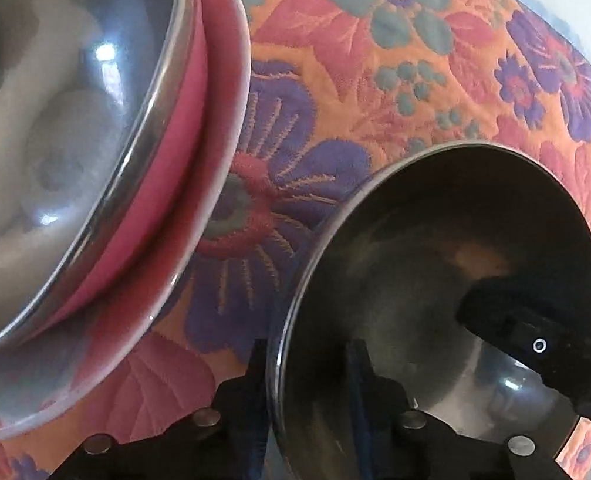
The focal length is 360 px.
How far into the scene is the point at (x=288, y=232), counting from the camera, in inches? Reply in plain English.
Depth: 5.1 inches.
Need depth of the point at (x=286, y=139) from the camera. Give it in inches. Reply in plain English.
Its depth is about 5.2 inches.
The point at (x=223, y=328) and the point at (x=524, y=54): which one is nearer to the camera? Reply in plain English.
The point at (x=223, y=328) is closest.
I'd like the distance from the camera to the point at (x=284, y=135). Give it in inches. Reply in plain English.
Its depth is about 5.2 inches.
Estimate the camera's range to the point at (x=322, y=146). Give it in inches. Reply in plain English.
Looks like 5.3 inches.
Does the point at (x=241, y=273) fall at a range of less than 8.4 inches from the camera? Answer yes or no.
Yes
